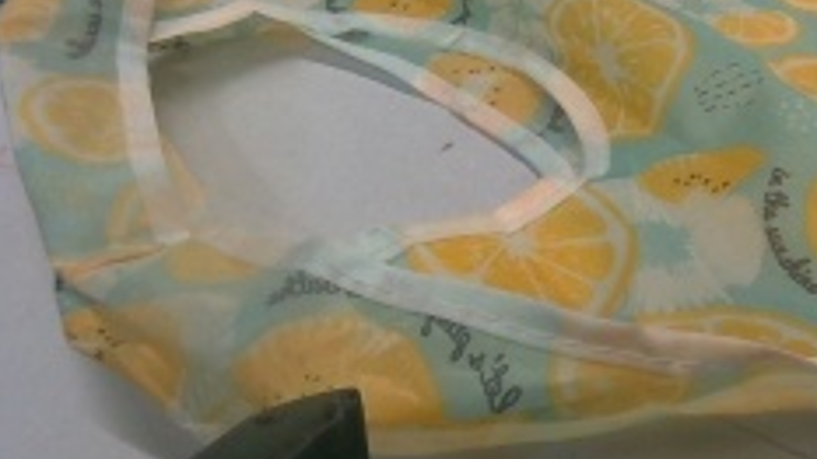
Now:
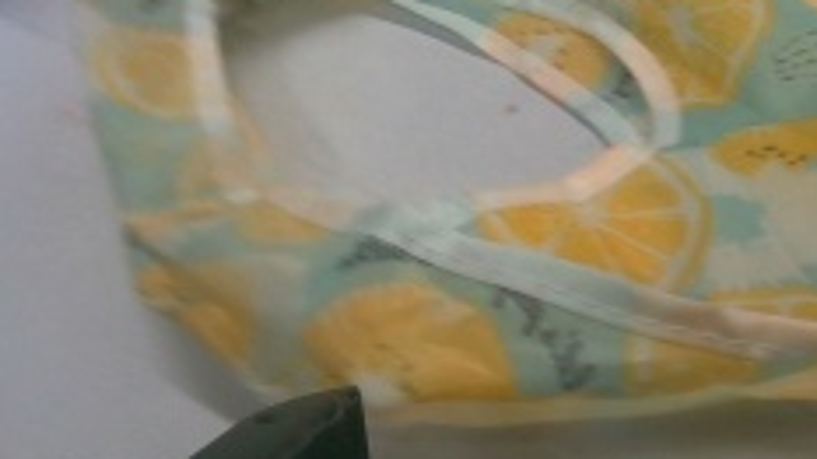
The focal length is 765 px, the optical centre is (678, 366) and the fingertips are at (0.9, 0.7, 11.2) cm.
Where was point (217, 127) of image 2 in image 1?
[148, 170]
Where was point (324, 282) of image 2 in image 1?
[254, 317]
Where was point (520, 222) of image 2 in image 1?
[449, 253]
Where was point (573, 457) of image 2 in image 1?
out of view
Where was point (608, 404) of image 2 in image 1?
[544, 427]
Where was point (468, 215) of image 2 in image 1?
[396, 248]
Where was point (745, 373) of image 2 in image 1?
[676, 391]
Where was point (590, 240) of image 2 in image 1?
[519, 268]
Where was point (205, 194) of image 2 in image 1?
[135, 237]
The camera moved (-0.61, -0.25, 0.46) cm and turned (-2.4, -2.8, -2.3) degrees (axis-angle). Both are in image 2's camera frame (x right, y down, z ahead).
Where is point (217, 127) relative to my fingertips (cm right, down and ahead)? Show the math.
Same point in image 1: (148, 170)
Lens distortion: small
With the camera's turn undone = (148, 170) rotated by (2.4, 2.8, 2.3) degrees = (204, 122)
Disparity in x = 204 − 217 = -13 px
Pixels from centre = 204 − 678 = -474 px
Depth = (focal length × move right − pixels from centre × move ahead) ÷ disparity = (765 × (-0.61) − (-474) × 0.46) ÷ (-13) = (-466.65 − (-218.04)) ÷ (-13) = -248.61 ÷ (-13) = 19.1 cm
Right of the camera ≈ -11.6 cm
Down from the camera ≈ -6.1 cm
From the fingertips = (right, down, depth) − fingertips = (-11.6, -6.1, 19.1) − (0.9, 0.7, 11.2) = (-12.5, -6.8, 7.9) cm
Between the fingers? no
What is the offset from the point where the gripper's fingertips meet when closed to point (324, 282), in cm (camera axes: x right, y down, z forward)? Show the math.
Same point in image 1: (254, 317)
Lens distortion: small
With the camera's turn undone = (254, 317) rotated by (2.4, 2.8, 2.3) degrees = (303, 270)
Disparity in x = 303 − 324 = -21 px
Pixels from centre = 303 − 678 = -375 px
Depth = (focal length × move right − pixels from centre × move ahead) ÷ disparity = (765 × (-0.61) − (-375) × 0.46) ÷ (-21) = (-466.65 − (-172.5)) ÷ (-21) = -294.15 ÷ (-21) = 14.0 cm
Right of the camera = (x − centre x) × depth ÷ focal length = (324 − 678) × 14.0 ÷ 765 = -6.5 cm
Down from the camera = (y − centre y) × depth ÷ focal length = (282 − 366) × 14.0 ÷ 765 = -1.5 cm
From the fingertips = (right, down, depth) − fingertips = (-6.5, -1.5, 14.0) − (0.9, 0.7, 11.2) = (-7.4, -2.2, 2.8) cm
Between the fingers? no
